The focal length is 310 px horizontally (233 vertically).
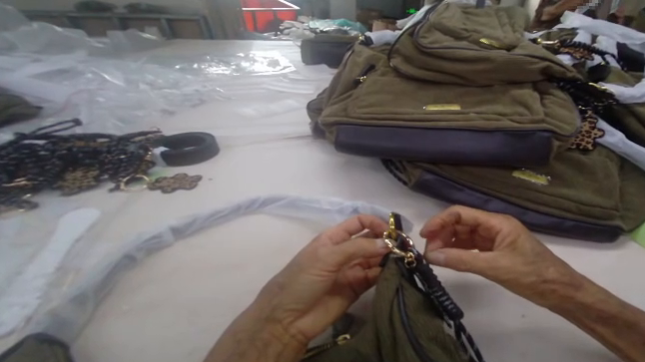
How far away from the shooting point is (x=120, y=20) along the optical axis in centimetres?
210.1

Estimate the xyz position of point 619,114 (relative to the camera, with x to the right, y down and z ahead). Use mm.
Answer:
(403, -114, 338)

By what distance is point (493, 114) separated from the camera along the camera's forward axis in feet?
1.048

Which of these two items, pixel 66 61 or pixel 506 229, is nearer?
pixel 506 229

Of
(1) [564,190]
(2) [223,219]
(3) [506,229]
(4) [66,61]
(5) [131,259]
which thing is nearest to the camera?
(3) [506,229]

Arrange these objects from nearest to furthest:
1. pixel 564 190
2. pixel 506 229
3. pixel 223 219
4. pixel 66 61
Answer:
pixel 506 229
pixel 564 190
pixel 223 219
pixel 66 61

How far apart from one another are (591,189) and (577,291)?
20.1cm

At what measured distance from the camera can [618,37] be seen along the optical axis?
367mm

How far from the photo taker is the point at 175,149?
576mm

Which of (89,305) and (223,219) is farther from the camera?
(223,219)

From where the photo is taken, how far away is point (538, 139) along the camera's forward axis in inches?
11.67

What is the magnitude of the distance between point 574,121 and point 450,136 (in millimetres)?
145

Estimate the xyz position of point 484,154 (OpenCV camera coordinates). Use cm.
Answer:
(18.6, -3.9, 32.8)

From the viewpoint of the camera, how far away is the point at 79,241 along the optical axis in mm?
432

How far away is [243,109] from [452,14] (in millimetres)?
519

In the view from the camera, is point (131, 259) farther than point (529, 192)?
Yes

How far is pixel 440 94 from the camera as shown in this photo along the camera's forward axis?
366mm

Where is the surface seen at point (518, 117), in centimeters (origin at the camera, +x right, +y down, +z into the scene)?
(22.1, -9.3, 30.7)

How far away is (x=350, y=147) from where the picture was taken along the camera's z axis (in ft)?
1.293

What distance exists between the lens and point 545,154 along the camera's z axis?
0.983 ft

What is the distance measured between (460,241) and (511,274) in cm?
7.2

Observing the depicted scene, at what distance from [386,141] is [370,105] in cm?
7.3

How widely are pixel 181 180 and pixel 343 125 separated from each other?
0.277 m
